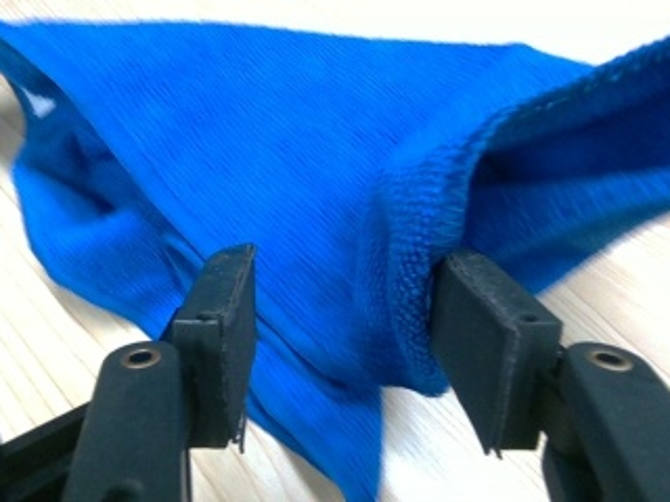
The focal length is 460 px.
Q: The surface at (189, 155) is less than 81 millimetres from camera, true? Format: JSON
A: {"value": false}
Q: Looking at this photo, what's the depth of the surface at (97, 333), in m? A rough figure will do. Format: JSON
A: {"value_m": 0.15}
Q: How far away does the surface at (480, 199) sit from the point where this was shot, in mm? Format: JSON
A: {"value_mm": 114}
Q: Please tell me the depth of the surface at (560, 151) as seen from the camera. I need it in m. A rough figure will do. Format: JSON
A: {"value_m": 0.12}
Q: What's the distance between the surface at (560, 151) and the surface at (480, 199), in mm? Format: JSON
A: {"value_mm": 23}
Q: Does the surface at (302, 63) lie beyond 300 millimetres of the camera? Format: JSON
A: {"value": false}
